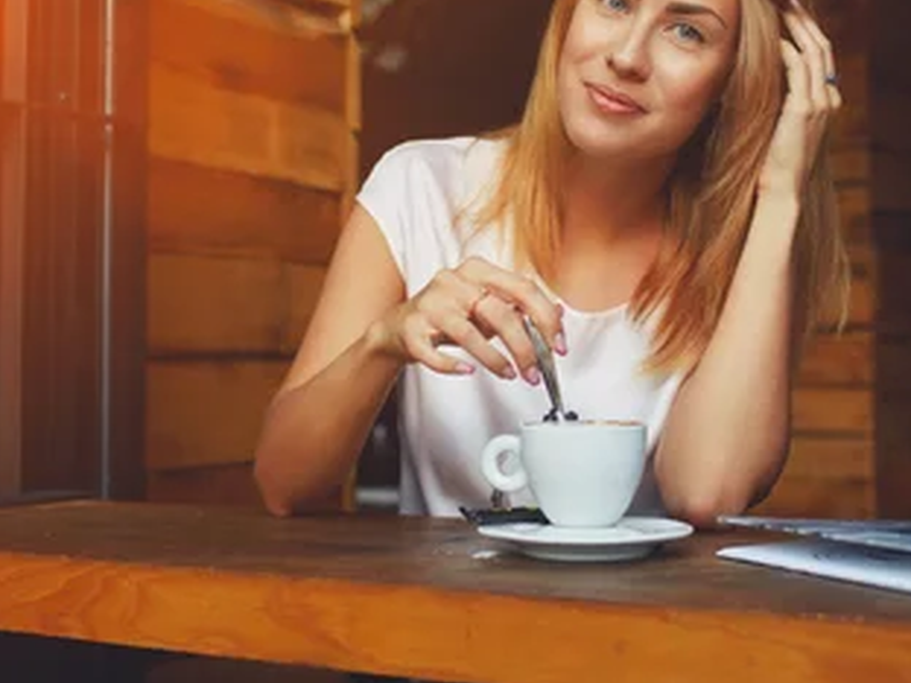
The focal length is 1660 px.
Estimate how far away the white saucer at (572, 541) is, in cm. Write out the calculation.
Opposite edges: (486, 540), (693, 533)
True size ≈ 14.9 cm
Apparent size = sqrt((693 - 486)^2 + (540 - 533)^2) = 207 px
Depth = focal length * true size / apparent size = 1660 * 14.9 / 207 = 119.5 cm
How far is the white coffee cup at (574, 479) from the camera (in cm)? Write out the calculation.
Opposite edges: (480, 469), (644, 469)
True size ≈ 12.2 cm
Apparent size = 644 - 480 = 164 px
Depth = focal length * true size / apparent size = 1660 * 12.2 / 164 = 123.5 cm
